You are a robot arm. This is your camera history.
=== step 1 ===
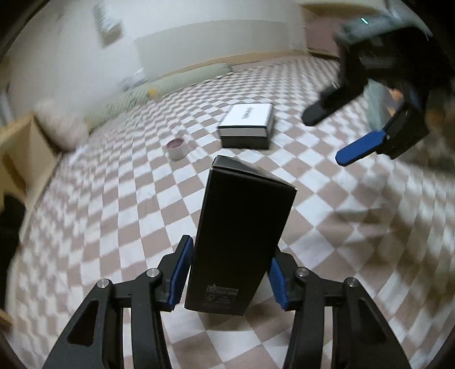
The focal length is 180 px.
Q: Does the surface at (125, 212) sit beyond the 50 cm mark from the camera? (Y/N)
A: N
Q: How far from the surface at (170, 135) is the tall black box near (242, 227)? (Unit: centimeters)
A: Straight line: 39.9 cm.
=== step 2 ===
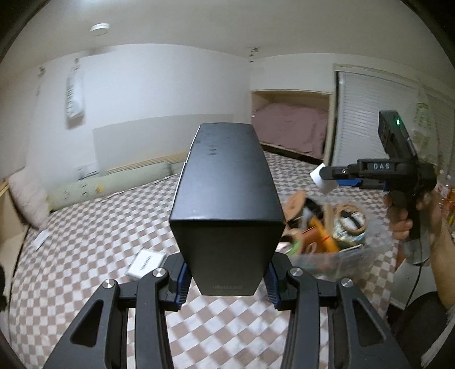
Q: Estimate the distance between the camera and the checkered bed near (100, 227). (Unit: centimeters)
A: Somewhere near 64.1 cm.
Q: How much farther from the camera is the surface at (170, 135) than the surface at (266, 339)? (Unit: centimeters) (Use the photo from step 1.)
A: Something like 30.5 cm.
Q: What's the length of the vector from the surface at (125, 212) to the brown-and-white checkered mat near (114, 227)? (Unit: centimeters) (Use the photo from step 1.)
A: It's about 3.4 cm.
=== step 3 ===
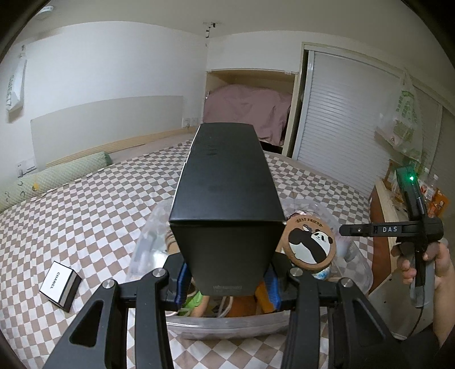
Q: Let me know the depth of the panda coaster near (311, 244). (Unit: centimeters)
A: 23.5 cm or so.
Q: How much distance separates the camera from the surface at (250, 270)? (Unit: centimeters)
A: I'd estimate 8.4 cm.
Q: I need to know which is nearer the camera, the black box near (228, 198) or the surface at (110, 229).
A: The closer one is the black box near (228, 198).
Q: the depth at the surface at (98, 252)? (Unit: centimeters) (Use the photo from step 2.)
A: About 50.9 cm from the camera.
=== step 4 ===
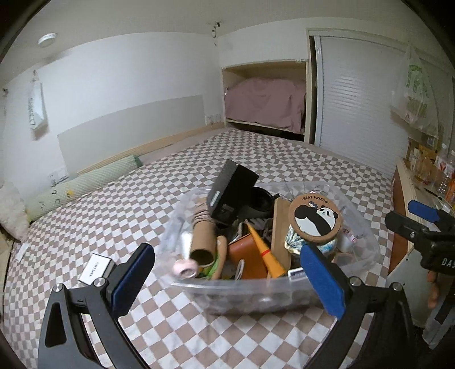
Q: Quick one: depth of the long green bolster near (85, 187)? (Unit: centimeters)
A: About 80.6 cm.
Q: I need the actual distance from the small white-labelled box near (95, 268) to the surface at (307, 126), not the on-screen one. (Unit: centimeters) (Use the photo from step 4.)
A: About 132.6 cm apart.
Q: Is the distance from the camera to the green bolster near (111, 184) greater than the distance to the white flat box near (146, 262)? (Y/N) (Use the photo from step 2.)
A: Y
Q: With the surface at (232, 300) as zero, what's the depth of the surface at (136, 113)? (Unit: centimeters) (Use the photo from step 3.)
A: 82.4 cm.
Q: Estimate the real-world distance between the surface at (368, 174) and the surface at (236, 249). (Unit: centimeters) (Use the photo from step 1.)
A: Roughly 26.0 cm in a straight line.
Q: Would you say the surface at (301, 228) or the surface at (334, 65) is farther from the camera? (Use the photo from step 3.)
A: The surface at (334, 65) is further away.
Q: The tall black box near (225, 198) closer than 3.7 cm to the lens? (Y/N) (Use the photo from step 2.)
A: N
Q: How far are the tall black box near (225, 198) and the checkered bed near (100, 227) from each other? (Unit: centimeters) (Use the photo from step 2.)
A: Roughly 82.9 cm.
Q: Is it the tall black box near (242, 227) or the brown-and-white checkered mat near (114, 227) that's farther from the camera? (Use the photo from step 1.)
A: It would be the brown-and-white checkered mat.
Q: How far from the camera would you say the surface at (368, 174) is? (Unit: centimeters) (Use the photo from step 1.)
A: It's 21.0 cm away.
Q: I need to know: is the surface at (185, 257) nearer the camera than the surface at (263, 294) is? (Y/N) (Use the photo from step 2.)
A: Y
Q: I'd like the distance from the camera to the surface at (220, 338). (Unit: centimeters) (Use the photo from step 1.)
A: It's about 12.0 cm away.
